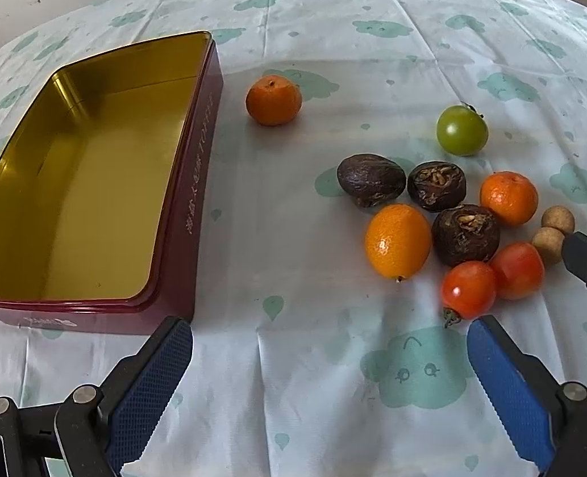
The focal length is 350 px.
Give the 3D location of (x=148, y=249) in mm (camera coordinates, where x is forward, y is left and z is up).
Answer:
(211, 94, -7)

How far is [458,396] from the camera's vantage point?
15.4 centimetres

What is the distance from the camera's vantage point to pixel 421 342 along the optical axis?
17.0 centimetres

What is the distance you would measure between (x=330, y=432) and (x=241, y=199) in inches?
5.87

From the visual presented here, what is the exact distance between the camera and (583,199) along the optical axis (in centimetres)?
20.3

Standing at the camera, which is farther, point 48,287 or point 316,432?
point 48,287

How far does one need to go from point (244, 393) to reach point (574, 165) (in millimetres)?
300

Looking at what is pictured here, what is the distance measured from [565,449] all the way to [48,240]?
301mm

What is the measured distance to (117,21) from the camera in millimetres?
404

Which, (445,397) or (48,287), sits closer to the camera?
(445,397)

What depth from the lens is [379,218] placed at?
0.583ft

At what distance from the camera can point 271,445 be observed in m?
0.150

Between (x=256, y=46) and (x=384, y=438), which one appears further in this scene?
(x=256, y=46)

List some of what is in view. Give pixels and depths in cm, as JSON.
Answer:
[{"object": "maroon tin", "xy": [197, 187], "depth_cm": 21.1}]

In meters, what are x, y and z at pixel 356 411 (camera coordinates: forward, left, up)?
(0.156, -0.029, -0.086)

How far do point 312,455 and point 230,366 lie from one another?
0.062 metres

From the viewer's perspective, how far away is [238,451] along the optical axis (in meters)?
0.150

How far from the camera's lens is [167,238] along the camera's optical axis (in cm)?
16.2
